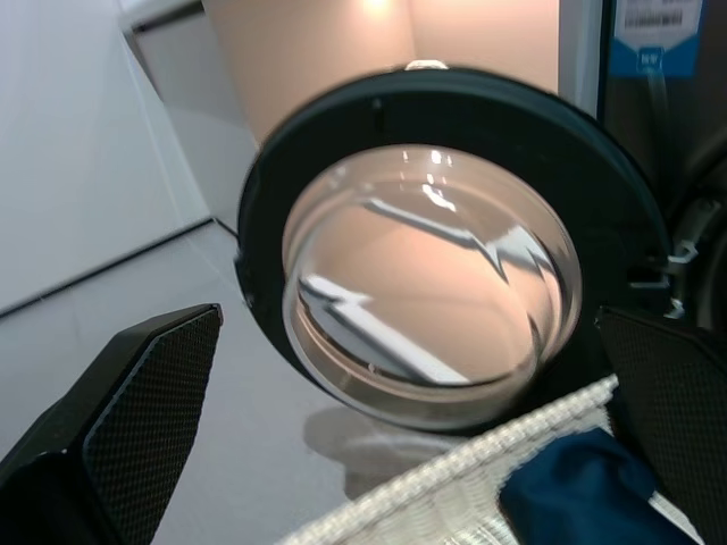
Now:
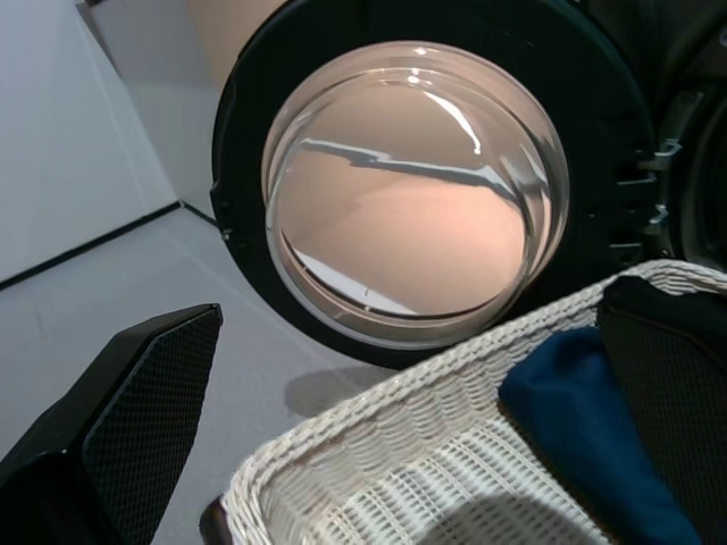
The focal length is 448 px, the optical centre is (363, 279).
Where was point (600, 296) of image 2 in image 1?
[609, 395]
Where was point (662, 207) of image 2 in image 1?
[678, 302]
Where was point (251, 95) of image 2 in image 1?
[274, 182]
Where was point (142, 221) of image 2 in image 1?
[177, 236]
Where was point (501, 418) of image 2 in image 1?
[499, 516]
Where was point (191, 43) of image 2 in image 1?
[227, 82]
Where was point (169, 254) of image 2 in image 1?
[201, 272]
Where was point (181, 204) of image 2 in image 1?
[214, 221]
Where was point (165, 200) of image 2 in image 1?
[199, 215]
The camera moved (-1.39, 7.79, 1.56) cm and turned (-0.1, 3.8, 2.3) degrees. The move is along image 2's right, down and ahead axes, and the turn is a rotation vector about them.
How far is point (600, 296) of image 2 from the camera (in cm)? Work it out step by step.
Match in image 1: (609, 395)
Lens distortion: small
Without the rotation = (609, 395) rotated by (0.1, -3.8, -2.3) degrees = (576, 381)
Shift in y = 381 - 296 = 85 px
Pixels from centre = 381 - 279 = 102 px
Depth = (focal length × move down - pixels from centre × move ahead) / shift = (448 × 7.79 - 102 × 1.56) / 85 = (3489.92 - 159.12) / 85 = 3330.8 / 85 = 39.2 cm
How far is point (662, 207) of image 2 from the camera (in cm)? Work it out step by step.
Match in image 1: (678, 302)
Lens distortion: small
Without the rotation = (678, 302) rotated by (0.1, -3.8, -2.3) degrees = (636, 289)
Shift in y = 289 - 207 = 82 px
Pixels from centre = 289 - 279 = 10 px
Depth = (focal length × move down - pixels from centre × move ahead) / shift = (448 × 7.79 - 10 × 1.56) / 82 = (3489.92 - 15.6) / 82 = 3474.32 / 82 = 42.4 cm
